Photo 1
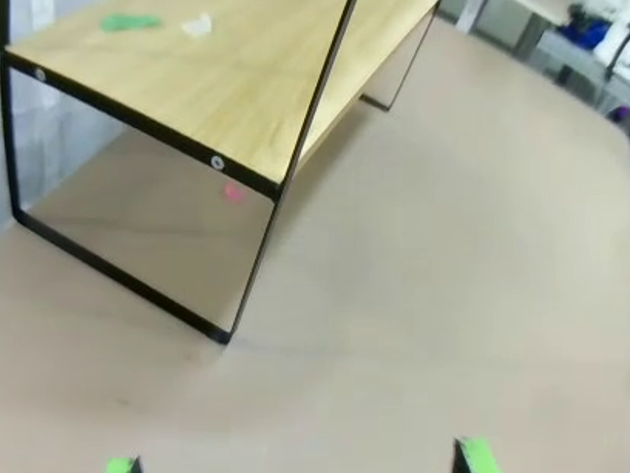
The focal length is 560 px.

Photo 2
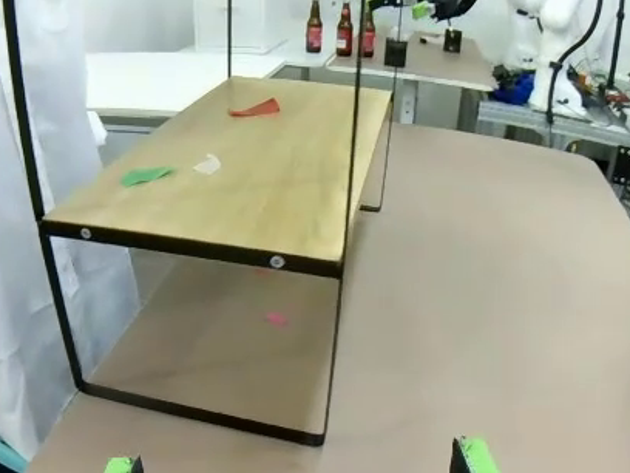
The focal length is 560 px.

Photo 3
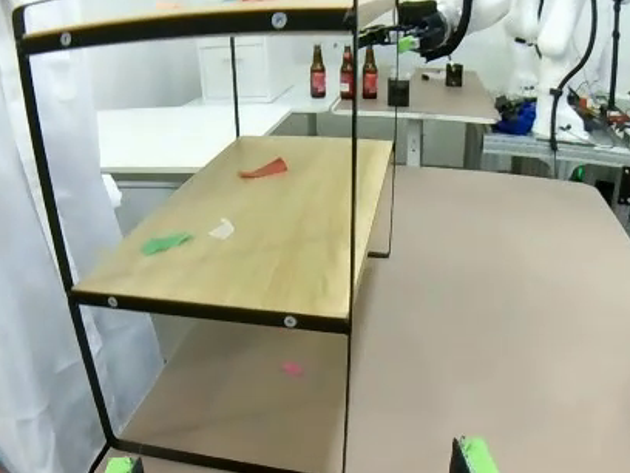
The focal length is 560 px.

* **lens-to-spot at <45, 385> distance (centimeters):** 58.0
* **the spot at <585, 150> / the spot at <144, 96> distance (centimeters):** 171.3
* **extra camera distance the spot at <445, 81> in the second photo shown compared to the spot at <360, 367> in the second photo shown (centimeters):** 142.5
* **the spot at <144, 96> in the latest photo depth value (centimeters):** 218.1
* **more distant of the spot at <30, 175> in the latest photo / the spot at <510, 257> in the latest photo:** spot at <510, 257> in the latest photo
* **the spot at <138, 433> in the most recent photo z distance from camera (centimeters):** 46.0
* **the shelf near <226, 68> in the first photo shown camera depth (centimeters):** 34.6
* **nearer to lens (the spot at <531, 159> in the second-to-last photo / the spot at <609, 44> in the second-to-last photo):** spot at <531, 159> in the second-to-last photo
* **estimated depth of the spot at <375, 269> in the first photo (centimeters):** 49.7
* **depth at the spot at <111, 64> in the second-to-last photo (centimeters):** 148.4
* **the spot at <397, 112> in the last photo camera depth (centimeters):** 197.5
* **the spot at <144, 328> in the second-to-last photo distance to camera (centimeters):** 50.1
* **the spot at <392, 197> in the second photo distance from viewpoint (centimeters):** 78.0
